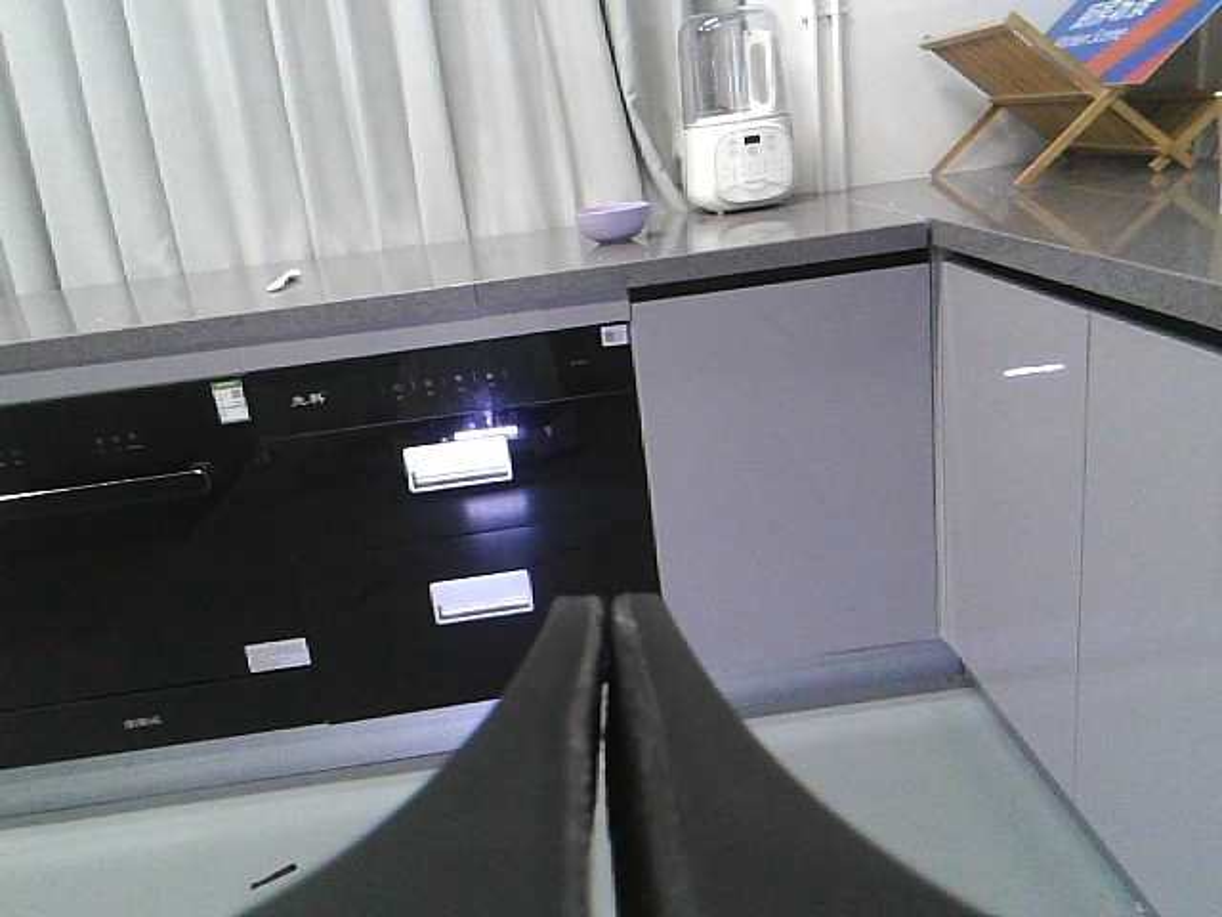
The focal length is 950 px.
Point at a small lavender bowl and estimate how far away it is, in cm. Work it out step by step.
Pixel: (608, 220)
Edges: (577, 221), (646, 221)
Size in the image = 646 − 577 = 69 px
Real size ≈ 11.6 cm
Distance = focal length × real size / size in the image = 950 × 11.6 / 69 = 159.7 cm
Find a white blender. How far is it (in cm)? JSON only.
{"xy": [736, 115], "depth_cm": 180.7}
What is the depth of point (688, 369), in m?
1.480
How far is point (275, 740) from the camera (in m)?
1.650
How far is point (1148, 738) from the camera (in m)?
1.025
